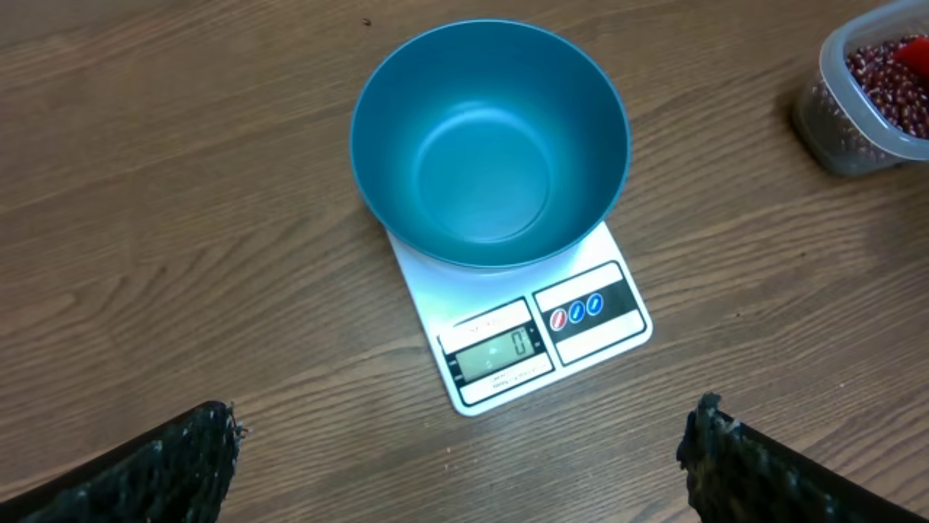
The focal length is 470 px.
In the photo, the blue bowl at pixel (488, 143) is found to the right of the gripper.
The forward distance from the fingertips along the approach axis to the blue bowl at pixel (488, 143) is 287 mm.
Relative to my fingers, the white scale at pixel (534, 342) is on my right.
